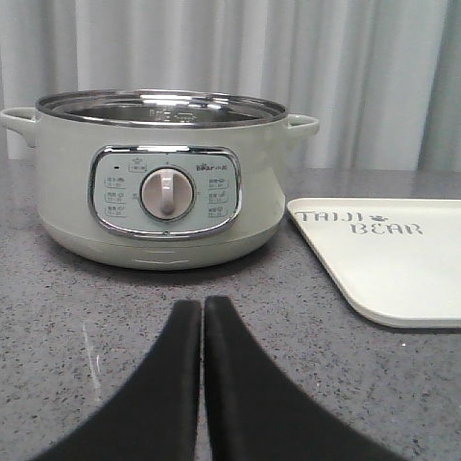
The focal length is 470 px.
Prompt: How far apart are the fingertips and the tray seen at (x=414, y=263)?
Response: I'd put it at 38.6 centimeters.

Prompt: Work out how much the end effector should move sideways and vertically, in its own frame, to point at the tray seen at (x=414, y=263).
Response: You'd move 20.7 centimeters to the right and 14.0 centimeters down.

